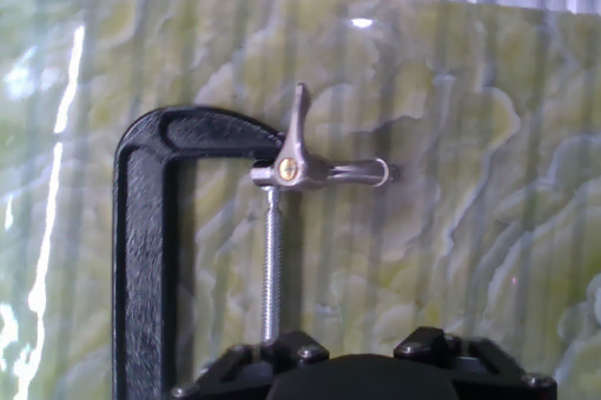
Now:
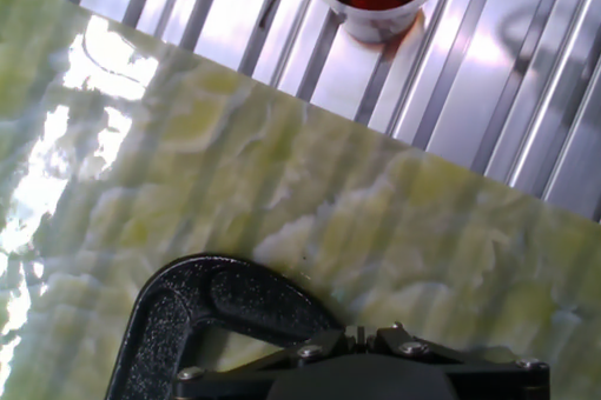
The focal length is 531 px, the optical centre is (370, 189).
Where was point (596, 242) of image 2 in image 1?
[447, 15]
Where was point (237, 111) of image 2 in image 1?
[148, 0]
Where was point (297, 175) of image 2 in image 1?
[208, 35]
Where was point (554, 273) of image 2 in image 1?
[424, 48]
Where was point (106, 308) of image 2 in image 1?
[94, 182]
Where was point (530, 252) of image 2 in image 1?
[401, 38]
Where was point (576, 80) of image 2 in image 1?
out of view
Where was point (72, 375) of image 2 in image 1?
[83, 243]
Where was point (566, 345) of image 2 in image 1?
[449, 99]
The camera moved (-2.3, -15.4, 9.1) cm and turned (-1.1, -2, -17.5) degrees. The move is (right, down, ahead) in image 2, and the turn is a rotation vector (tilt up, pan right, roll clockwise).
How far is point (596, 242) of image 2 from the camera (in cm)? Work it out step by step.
Same point in image 1: (447, 15)
Lens distortion: small
Corrected for the turn = (447, 15) rotated by (1.1, 2, 17.5) degrees = (517, 37)
Parallax in y = 37 - 242 = -205 px
Pixels from centre = 37 - 189 = -152 px
Depth = (focal length * move down - pixels from centre * move ahead) / parallax = (531 * (-15.4) - (-152) * 9.1) / (-205) = (-8177.4 - (-1383.2)) / (-205) = -6794.2 / (-205) = 33.1 cm
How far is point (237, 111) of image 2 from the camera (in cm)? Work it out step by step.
Same point in image 1: (148, 0)
Lens distortion: small
Corrected for the turn = (148, 0) rotated by (1.1, 2, 17.5) degrees = (235, -64)
Parallax in y = -64 - 111 = -175 px
Pixels from centre = -64 - 189 = -253 px
Depth = (focal length * move down - pixels from centre * move ahead) / parallax = (531 * (-15.4) - (-253) * 9.1) / (-175) = (-8177.4 - (-2302.3)) / (-175) = -5875.1 / (-175) = 33.6 cm
